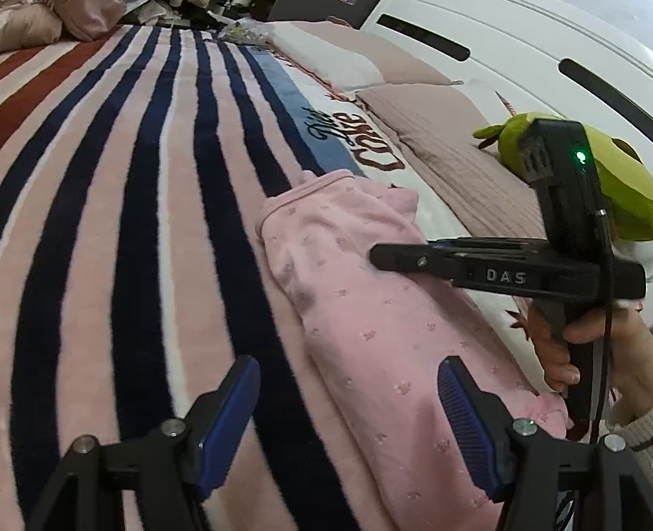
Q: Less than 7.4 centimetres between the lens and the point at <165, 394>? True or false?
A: False.
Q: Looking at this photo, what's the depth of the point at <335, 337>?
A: I'd estimate 18.6 centimetres.
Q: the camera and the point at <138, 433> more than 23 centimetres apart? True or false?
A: False.
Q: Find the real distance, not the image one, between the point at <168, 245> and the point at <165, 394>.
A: My estimate is 11.7 centimetres.
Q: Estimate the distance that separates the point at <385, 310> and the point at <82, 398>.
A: 18.1 centimetres
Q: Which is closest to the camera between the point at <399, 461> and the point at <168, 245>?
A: The point at <399, 461>.
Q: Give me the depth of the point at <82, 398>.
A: Approximately 12.8 centimetres.
